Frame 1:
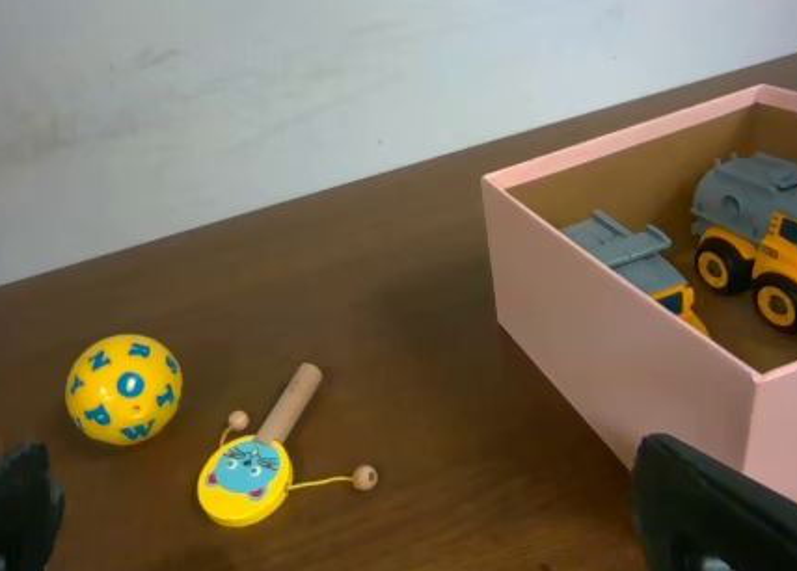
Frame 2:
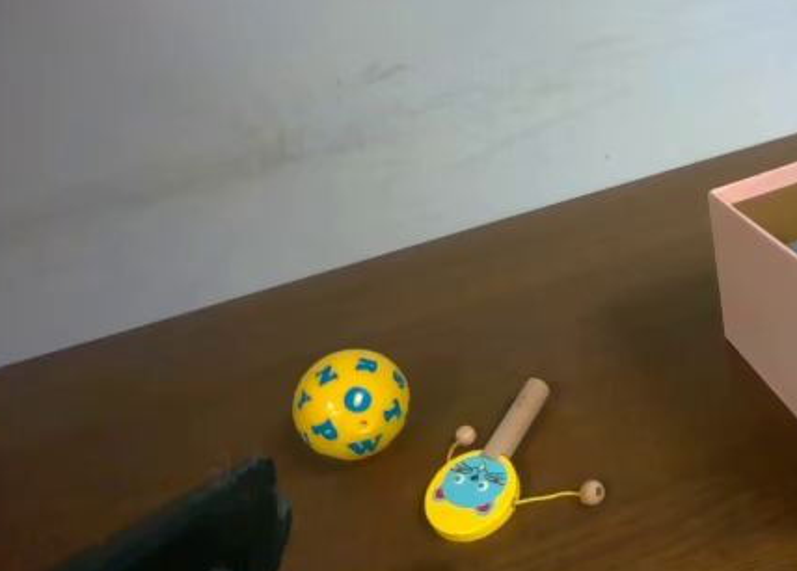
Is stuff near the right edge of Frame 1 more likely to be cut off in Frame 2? Yes.
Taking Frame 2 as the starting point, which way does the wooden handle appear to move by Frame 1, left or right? Left.
